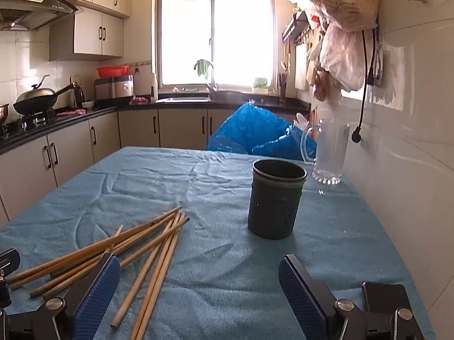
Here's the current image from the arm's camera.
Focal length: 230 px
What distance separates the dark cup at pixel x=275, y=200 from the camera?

The camera is 301 mm from the dark cup at pixel x=275, y=200.

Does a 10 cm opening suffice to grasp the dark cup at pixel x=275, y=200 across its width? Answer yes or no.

Yes

